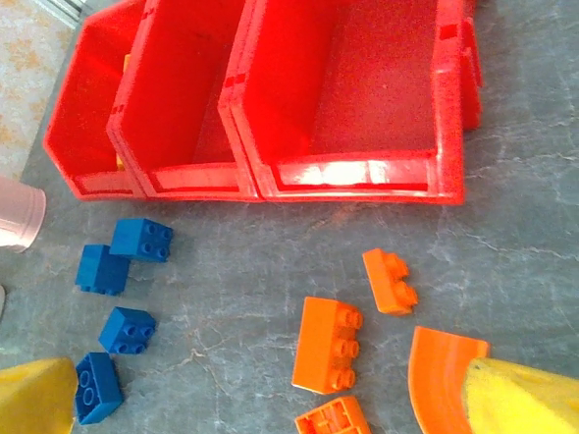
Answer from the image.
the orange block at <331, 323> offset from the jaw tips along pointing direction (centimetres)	9.2
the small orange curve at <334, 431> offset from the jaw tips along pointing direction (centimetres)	6.6
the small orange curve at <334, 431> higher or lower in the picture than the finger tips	lower
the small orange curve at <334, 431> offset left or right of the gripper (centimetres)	3.4 right
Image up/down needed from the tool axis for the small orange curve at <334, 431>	down
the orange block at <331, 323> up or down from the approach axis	down
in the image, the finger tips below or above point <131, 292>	below
